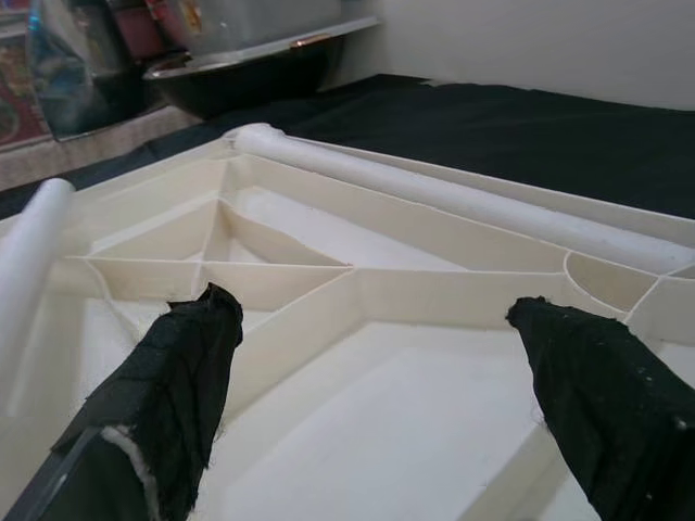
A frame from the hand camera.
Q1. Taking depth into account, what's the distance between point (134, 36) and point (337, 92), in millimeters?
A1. 510 millimetres

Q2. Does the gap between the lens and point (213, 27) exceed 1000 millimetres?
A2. no

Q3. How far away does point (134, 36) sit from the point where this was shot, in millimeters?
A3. 913 millimetres

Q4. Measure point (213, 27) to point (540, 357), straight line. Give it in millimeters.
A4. 744 millimetres

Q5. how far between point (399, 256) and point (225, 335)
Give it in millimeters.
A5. 191 millimetres

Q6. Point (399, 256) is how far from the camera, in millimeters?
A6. 274 millimetres

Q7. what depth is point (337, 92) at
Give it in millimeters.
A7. 716 millimetres

